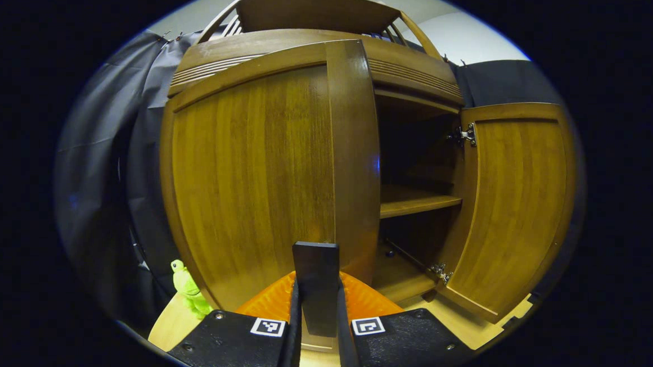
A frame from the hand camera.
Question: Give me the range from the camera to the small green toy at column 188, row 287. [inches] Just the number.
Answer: 10.5

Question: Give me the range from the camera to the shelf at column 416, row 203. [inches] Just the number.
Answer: 11.7

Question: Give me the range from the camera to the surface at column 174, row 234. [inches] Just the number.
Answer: 7.3

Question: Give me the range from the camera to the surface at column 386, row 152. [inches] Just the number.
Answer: 24.3

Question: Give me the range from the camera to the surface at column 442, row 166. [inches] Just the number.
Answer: 14.3

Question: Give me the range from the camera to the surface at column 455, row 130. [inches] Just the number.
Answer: 11.8

